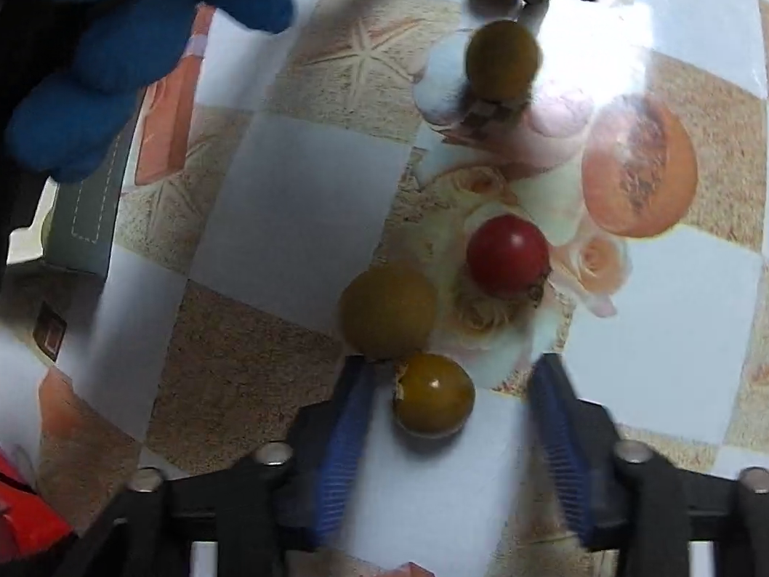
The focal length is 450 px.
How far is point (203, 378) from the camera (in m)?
0.131
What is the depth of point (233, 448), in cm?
12.6
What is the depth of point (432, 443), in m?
0.124
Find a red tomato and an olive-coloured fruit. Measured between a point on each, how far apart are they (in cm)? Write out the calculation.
Red tomato: pixel (507, 256), depth ≈ 11.4 cm
Olive-coloured fruit: pixel (389, 310), depth ≈ 10.9 cm
Gap across the image ≈ 3.2 cm
Depth gap = 11.4 - 10.9 = 0.5 cm
Total distance = √(gap across the image² + depth gap²) = √(3.2² + 0.5²) = 3.2 cm
